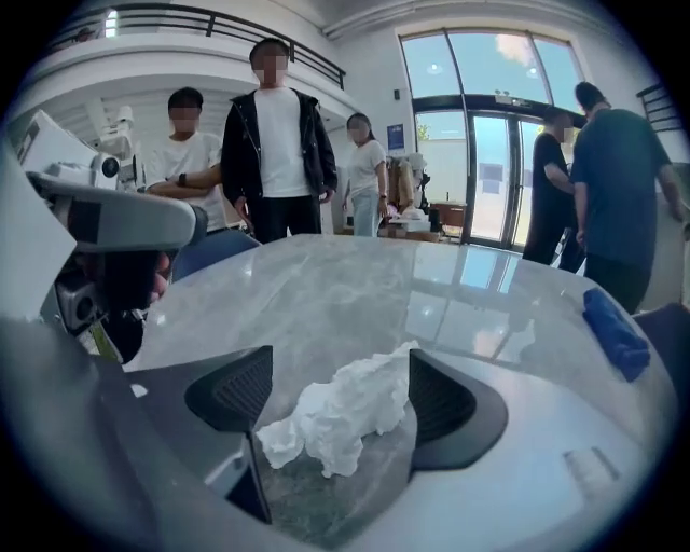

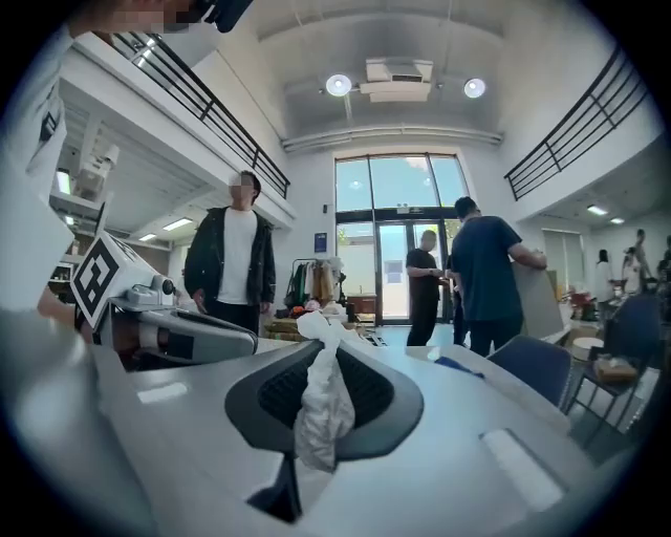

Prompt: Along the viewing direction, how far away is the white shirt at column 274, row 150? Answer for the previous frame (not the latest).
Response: 61.2cm

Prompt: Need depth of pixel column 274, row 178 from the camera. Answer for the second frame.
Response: 321.8cm

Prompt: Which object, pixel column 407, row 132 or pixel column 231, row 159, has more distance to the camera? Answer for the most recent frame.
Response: Pixel column 407, row 132

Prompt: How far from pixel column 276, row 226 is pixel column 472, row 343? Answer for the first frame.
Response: 82.3cm

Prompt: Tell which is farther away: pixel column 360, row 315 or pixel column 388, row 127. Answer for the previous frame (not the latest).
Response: Pixel column 388, row 127

